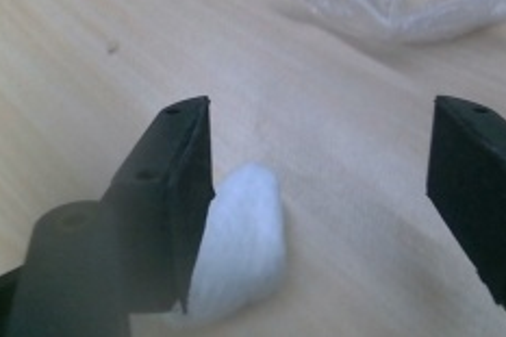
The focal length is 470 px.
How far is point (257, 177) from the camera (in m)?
0.14
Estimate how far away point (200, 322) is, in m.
0.13
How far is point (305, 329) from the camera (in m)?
0.13
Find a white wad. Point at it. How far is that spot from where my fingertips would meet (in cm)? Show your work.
Where the fingertips would meet: at (316, 138), depth: about 11.2 cm
White wad: at (239, 242), depth: about 12.5 cm
Forward = object depth - fingertip depth = 12.5 - 11.2 = 1.3 cm
Right of the fingertips: about -1.9 cm
Down from the fingertips: about 2.9 cm
Total distance = sqrt(forward^2 + right^2 + down^2) = sqrt(1.3^2 + (-1.9)^2 + 2.9^2) = 3.7 cm
